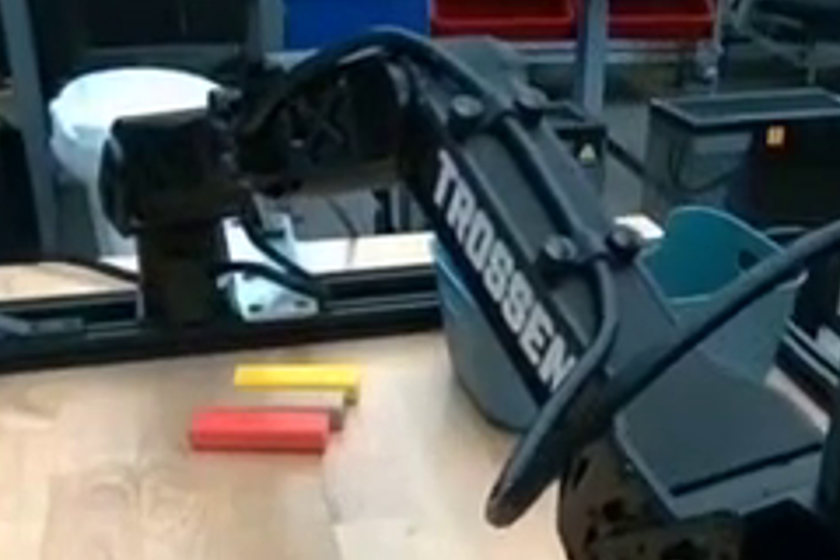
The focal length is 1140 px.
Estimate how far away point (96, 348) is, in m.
0.708
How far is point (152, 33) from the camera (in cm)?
285.6
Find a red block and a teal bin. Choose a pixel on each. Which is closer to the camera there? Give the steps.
Red block: pixel (229, 428), depth ≈ 62.2 cm
Teal bin: pixel (712, 246), depth ≈ 73.1 cm
Comparison: 62.2 < 73.1
Closer: red block
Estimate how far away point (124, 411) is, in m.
0.659
